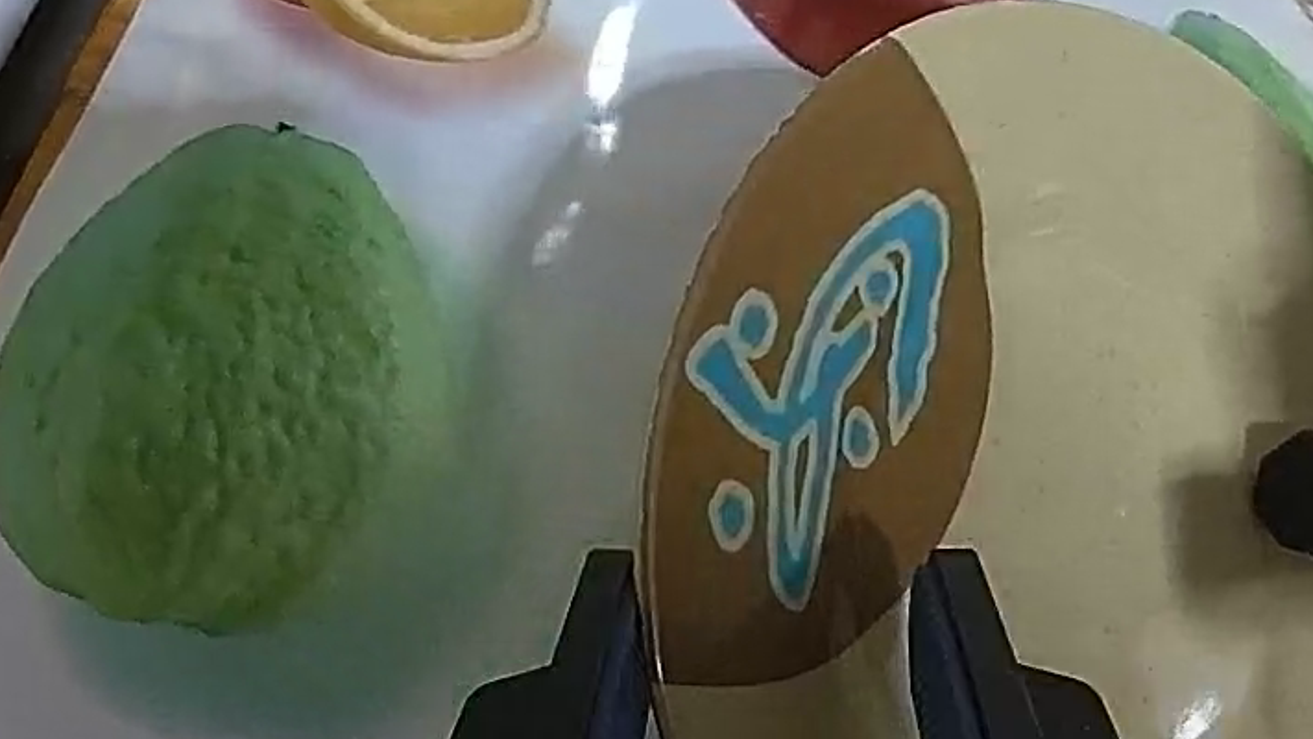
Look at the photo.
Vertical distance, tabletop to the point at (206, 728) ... 0 cm.
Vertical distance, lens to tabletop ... 16 cm.
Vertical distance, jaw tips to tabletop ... 4 cm.
